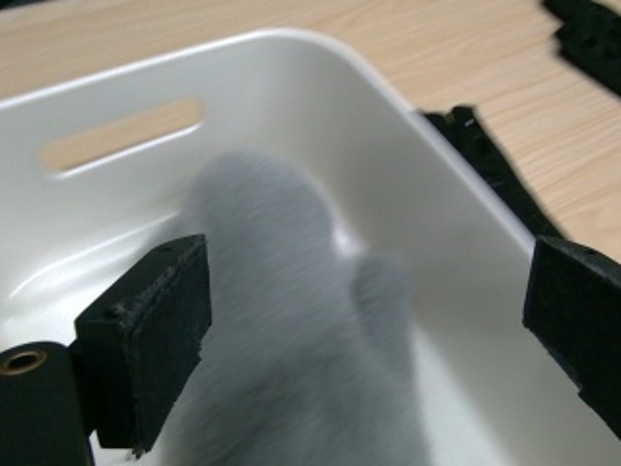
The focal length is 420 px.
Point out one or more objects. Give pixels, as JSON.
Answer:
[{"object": "grey glove", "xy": [309, 331]}]

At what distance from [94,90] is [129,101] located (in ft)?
0.047

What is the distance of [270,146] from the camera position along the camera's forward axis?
0.234 m

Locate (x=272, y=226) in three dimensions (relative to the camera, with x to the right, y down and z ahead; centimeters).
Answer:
(-1.8, -0.3, 21.1)

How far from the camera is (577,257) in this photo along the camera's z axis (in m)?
0.078

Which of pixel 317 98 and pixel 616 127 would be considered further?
pixel 616 127

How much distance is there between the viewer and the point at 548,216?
257 millimetres

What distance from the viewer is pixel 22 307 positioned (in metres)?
0.216

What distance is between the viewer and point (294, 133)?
0.743ft

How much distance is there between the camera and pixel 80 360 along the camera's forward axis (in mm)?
65

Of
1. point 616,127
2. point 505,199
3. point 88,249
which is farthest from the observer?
point 616,127

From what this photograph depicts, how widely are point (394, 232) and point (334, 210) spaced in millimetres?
43

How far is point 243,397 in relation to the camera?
0.184 m

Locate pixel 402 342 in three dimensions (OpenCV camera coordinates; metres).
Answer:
(0.046, 0.054, 0.206)

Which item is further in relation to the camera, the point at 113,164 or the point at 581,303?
the point at 113,164

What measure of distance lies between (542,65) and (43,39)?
1.262ft

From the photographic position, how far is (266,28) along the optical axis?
333 mm

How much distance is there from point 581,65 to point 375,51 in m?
0.175
